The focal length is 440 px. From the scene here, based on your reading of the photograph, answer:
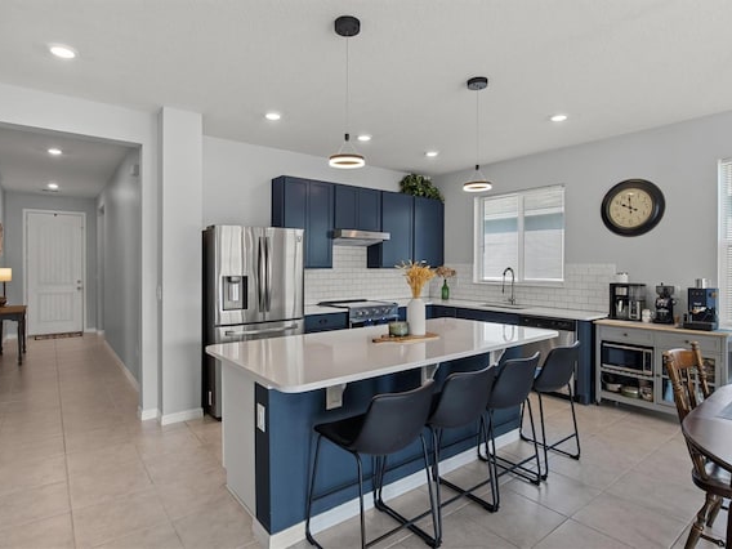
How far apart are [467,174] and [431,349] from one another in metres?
4.17

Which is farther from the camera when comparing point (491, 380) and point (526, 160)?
point (526, 160)

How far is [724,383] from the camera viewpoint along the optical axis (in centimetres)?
362

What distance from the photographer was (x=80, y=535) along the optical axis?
7.31 feet

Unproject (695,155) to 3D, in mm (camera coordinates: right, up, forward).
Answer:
(3021, 1093, 4082)

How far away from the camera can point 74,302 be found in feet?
28.1

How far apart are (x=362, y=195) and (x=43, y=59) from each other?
3.40 metres

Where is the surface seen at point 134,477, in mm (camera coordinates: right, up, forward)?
(-1491, -1309, 2834)

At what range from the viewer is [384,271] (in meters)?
6.21

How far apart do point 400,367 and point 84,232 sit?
8.67 meters

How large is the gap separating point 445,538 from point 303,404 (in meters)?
0.98

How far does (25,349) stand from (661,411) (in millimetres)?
8224

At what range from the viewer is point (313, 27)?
249 centimetres

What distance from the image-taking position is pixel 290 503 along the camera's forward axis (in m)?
2.17

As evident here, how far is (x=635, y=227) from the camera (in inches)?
177

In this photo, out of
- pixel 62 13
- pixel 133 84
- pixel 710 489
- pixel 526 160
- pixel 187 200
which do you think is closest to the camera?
pixel 710 489

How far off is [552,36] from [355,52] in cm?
117

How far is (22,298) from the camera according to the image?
26.4ft

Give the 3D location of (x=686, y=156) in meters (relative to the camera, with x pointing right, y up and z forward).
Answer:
(2.98, 1.10, 4.14)

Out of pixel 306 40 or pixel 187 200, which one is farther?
pixel 187 200

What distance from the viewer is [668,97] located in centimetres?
354

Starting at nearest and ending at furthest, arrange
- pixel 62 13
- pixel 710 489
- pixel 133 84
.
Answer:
pixel 710 489
pixel 62 13
pixel 133 84

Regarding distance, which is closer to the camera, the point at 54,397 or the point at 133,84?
the point at 133,84
